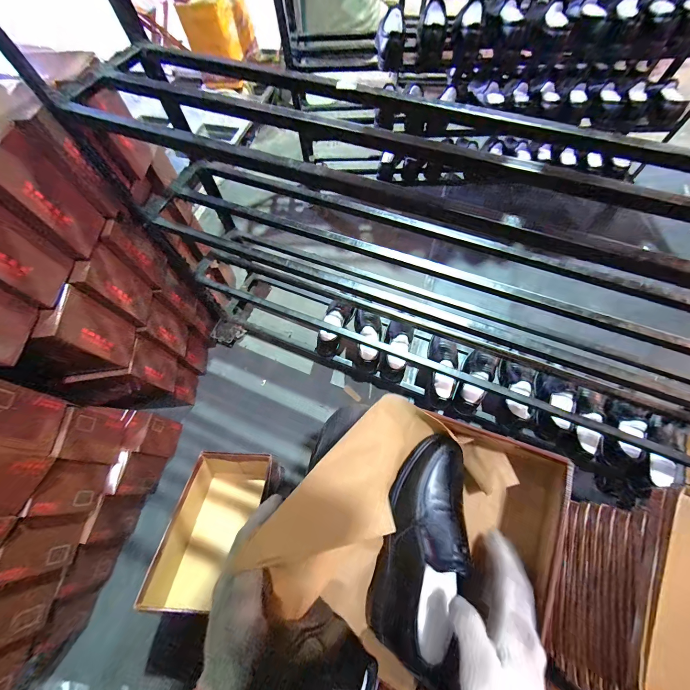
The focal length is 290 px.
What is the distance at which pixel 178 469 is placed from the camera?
1.046 m

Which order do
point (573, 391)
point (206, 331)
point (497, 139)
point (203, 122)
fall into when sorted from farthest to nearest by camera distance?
point (203, 122)
point (497, 139)
point (206, 331)
point (573, 391)

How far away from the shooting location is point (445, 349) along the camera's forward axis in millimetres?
961

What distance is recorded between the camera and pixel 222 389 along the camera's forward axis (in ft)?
3.792

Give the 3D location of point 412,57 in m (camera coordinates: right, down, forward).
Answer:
(0.241, -1.024, 1.048)

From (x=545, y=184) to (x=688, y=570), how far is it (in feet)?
5.222

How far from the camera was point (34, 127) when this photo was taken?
19.20 inches

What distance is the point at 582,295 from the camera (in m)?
1.342

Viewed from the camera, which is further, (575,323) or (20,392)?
(575,323)

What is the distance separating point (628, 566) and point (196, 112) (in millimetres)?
2322

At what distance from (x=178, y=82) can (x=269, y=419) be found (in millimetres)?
2059

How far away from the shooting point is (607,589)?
0.604 meters

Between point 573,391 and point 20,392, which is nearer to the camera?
point 20,392

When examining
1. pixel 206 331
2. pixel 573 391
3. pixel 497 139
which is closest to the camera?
pixel 573 391

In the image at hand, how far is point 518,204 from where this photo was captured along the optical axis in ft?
5.180

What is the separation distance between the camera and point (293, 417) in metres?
1.135

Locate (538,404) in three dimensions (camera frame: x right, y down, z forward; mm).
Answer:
(504, 154, 766)

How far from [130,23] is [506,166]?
5.101 ft

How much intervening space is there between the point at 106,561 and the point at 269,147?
6.987 ft

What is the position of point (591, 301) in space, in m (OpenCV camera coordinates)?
(1.113, -0.196, 1.329)

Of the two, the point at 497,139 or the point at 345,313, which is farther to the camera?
the point at 497,139

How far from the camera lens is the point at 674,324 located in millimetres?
1165

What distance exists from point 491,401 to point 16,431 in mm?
1267
